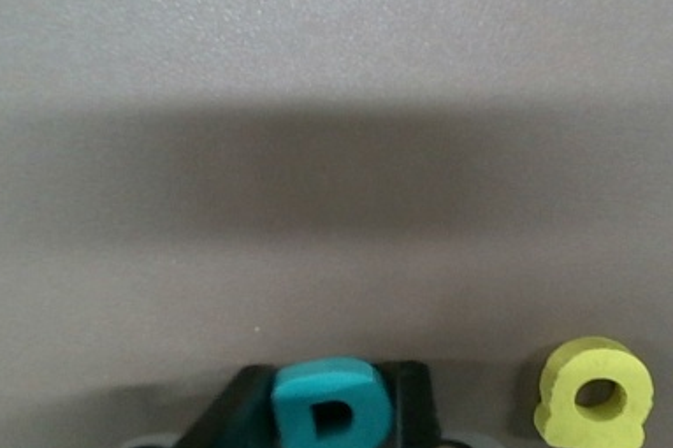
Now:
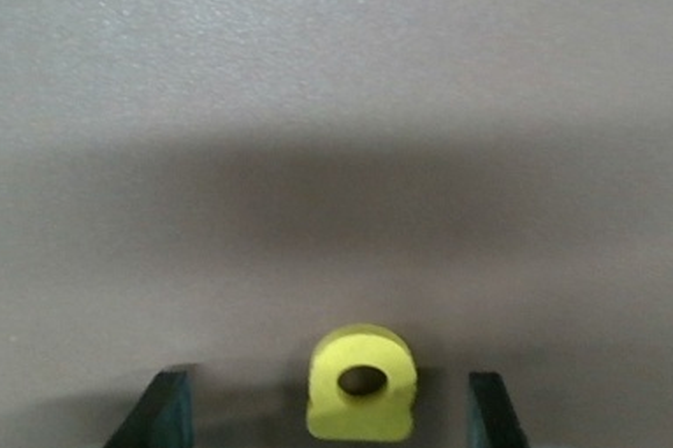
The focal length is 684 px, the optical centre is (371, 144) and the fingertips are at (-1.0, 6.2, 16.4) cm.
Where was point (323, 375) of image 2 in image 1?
[565, 386]
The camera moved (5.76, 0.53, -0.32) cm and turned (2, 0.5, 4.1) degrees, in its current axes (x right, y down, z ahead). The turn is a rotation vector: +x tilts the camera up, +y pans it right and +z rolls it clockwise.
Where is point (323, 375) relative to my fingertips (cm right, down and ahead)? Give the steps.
In image 1: (565, 386)
Lens distortion: small
Corrected for the turn = (565, 386) rotated by (-2, -0.5, -4.1) degrees = (579, 398)
Shift in x = 579 - 323 = 256 px
Pixels from centre = 579 - 371 = 208 px
Depth = (focal length × move right - pixels from centre × move ahead) / shift = (684 × 5.76 - 208 × (-0.32)) / 256 = (3939.84 - (-66.56)) / 256 = 4006.4 / 256 = 15.7 cm
Right of the camera = (x - centre x) × depth / focal length = (323 - 371) × 15.7 / 684 = -1.1 cm
Down from the camera = (y - centre y) × depth / focal length = (375 - 144) × 15.7 / 684 = 5.3 cm
From the fingertips = (right, down, depth) - fingertips = (-1.1, 5.3, 15.7) - (-1.0, 6.2, 16.4) = (-0.1, -0.9, -0.7) cm
Would closing now pinch that exact spot? yes
